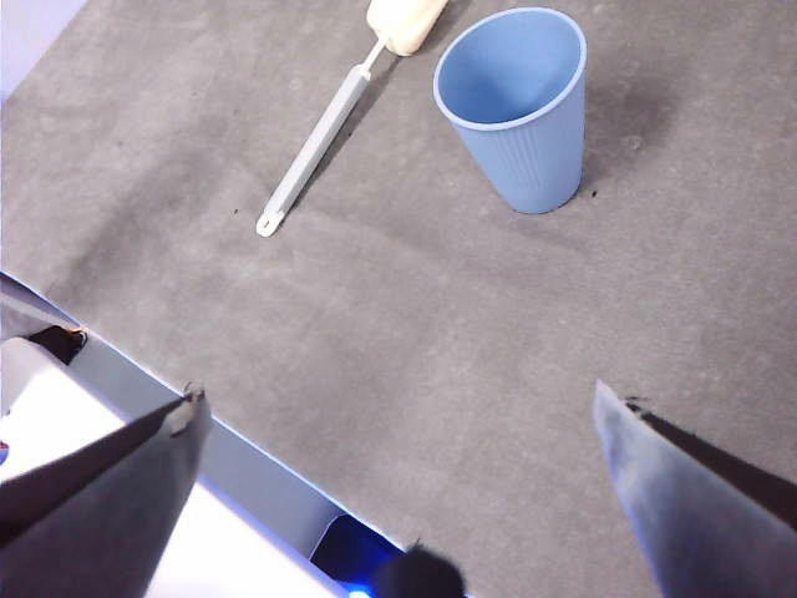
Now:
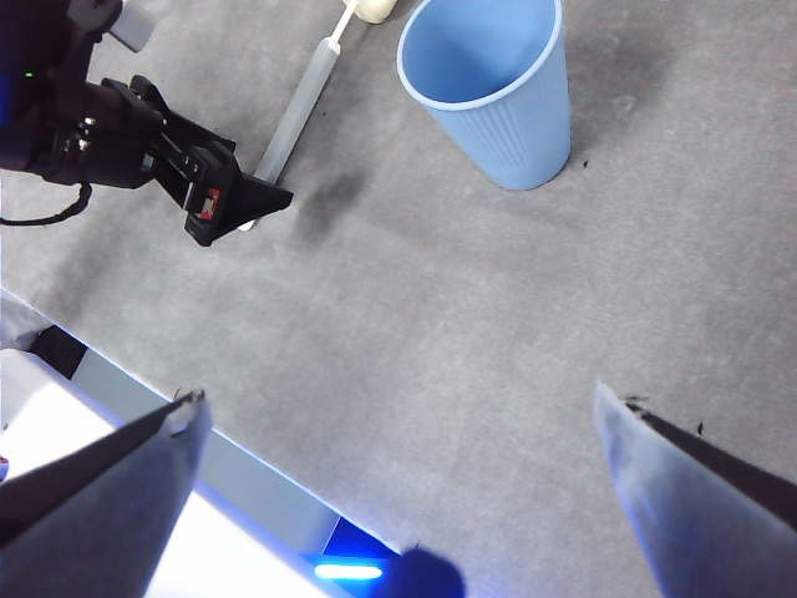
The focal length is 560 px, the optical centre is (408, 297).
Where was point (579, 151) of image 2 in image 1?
[589, 182]
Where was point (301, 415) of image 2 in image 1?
[311, 412]
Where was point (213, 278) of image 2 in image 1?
[231, 279]
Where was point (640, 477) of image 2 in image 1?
on the gripper
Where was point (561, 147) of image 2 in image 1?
[572, 177]
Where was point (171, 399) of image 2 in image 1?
[180, 393]
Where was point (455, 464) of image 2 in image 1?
[458, 463]
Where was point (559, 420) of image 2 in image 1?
[561, 426]
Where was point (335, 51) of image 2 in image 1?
[366, 78]
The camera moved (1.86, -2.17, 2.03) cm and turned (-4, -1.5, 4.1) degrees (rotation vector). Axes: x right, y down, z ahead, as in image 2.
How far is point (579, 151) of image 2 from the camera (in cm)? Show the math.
In image 1: (589, 182)
Lens distortion: small
With the camera's turn undone = (589, 182) rotated by (4, 1.5, -4.1) degrees = (598, 126)
Shift in y = 126 - 151 = -25 px
Pixels from centre = 126 - 297 = -171 px
Depth = (focal length · move down - pixels from centre · move ahead) / shift = (560 · (-2.17) - (-171) · 2.03) / (-25) = (-1215.2 - (-347.13)) / (-25) = -868.07 / (-25) = 34.7 cm
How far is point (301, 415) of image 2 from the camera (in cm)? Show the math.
In image 1: (311, 412)
Lens distortion: small
With the camera's turn undone = (311, 412) rotated by (4, 1.5, -4.1) degrees = (334, 377)
Shift in y = 377 - 415 = -38 px
Pixels from centre = 377 - 297 = 80 px
Depth = (focal length · move down - pixels from centre · move ahead) / shift = (560 · (-2.17) - 80 · 2.03) / (-38) = (-1215.2 - 162.4) / (-38) = -1377.6 / (-38) = 36.3 cm
